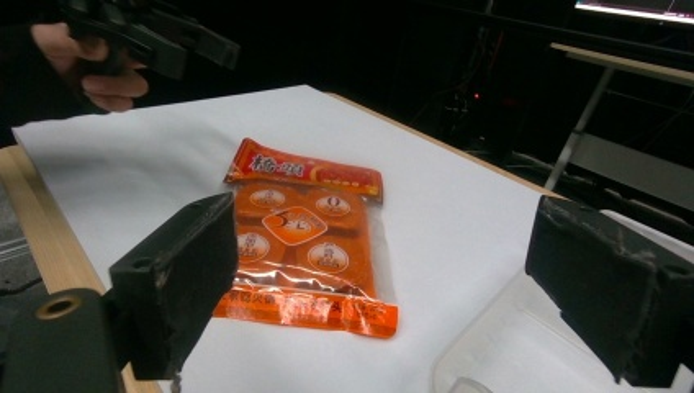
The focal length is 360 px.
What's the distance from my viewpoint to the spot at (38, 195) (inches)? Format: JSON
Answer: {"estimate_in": 15.0}
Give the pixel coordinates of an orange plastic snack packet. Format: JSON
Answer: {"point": [306, 174]}
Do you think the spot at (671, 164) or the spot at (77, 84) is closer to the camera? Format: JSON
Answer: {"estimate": "spot at (77, 84)"}
